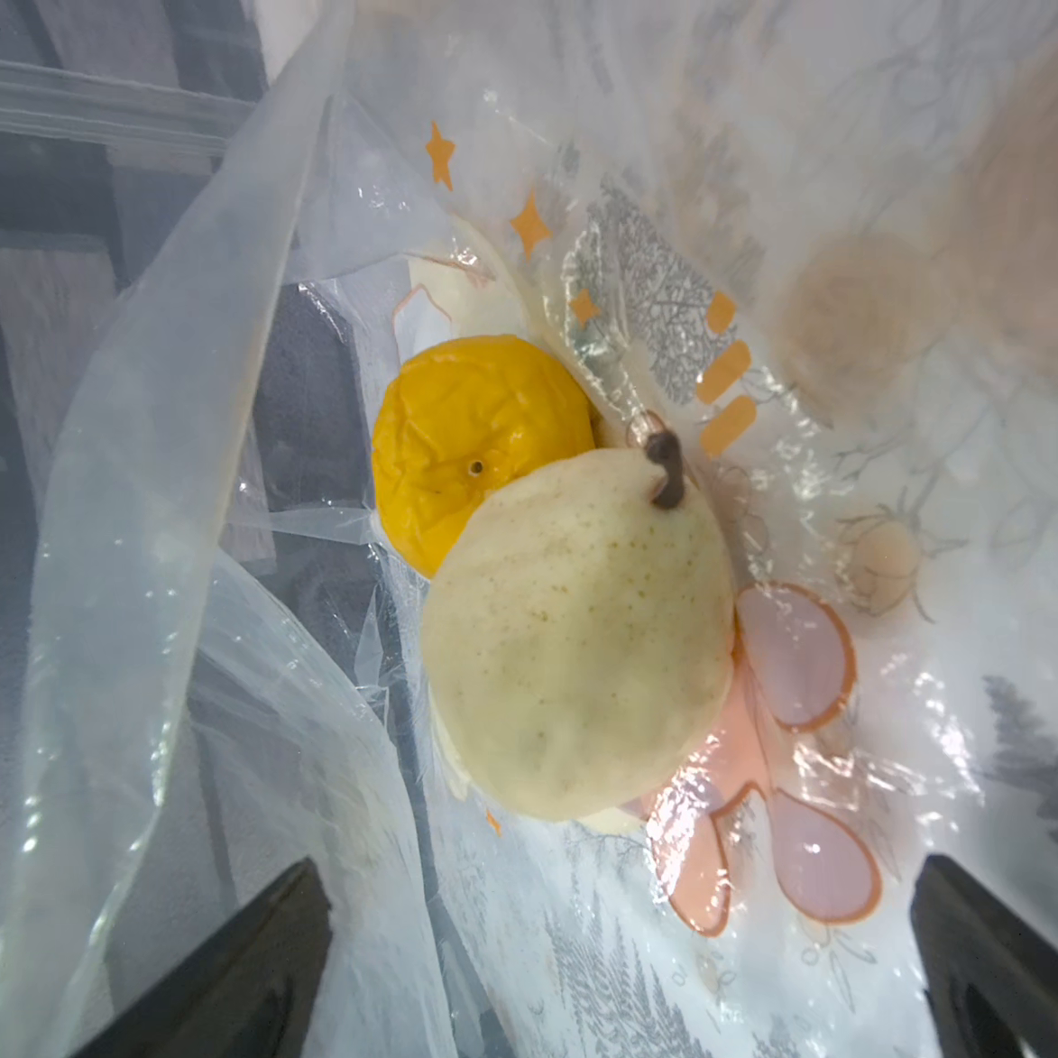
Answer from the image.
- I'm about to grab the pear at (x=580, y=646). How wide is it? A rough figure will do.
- Looks like 73 mm.
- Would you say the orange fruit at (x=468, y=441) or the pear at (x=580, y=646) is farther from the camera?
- Farther: the orange fruit
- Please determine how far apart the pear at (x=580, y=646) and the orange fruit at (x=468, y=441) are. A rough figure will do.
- approx 71 mm
